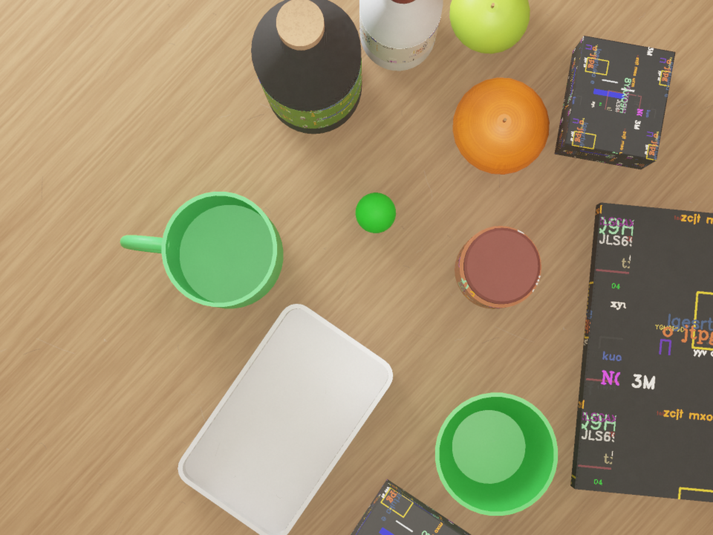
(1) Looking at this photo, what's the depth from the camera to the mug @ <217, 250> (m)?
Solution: 1.45 meters
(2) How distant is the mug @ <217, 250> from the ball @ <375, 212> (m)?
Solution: 0.13 meters
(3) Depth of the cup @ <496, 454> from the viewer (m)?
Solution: 1.44 meters
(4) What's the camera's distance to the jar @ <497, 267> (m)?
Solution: 1.35 meters
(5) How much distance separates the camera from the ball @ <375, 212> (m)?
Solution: 1.42 meters
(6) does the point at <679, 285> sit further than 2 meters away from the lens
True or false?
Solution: false
